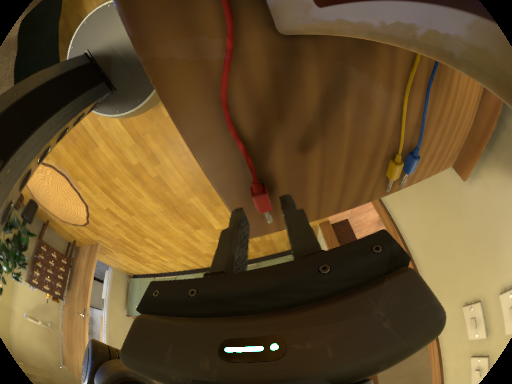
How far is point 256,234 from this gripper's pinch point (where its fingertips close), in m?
0.097

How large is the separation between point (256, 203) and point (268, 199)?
0.012 metres

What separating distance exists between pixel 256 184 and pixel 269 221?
2.50 inches

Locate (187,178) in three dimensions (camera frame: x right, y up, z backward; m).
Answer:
(-0.469, 0.092, -1.151)

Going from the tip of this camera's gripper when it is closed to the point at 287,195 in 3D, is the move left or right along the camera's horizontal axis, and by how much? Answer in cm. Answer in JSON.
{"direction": "right", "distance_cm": 1.9}

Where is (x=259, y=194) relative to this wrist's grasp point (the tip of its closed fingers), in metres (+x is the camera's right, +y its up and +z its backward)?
(-0.004, 0.014, -0.004)

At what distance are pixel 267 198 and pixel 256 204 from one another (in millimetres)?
12

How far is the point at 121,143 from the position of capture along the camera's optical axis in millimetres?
842

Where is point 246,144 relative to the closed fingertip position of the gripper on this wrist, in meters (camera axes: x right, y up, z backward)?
(-0.014, 0.053, 0.020)

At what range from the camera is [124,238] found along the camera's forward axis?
1627 mm

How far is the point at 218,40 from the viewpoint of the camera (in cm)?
7.3

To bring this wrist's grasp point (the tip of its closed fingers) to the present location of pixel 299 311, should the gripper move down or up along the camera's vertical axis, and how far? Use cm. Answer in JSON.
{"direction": "down", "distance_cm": 1.7}

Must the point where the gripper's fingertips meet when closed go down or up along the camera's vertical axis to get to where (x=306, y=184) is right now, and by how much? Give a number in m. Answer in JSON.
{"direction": "up", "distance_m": 0.024}

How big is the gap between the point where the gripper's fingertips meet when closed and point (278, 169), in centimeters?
3.9

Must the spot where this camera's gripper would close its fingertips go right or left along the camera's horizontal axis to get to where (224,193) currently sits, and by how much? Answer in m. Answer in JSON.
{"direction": "left", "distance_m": 0.037}

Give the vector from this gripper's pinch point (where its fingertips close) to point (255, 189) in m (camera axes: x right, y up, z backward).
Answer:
(-0.007, 0.019, -0.003)

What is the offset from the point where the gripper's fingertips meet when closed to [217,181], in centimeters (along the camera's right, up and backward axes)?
(-4.1, 2.6, -0.4)

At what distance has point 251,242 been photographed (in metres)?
2.004

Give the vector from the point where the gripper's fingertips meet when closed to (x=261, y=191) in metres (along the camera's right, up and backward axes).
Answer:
(-0.002, 0.017, -0.005)

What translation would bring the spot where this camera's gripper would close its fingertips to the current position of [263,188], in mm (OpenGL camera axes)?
(0, 20, -7)
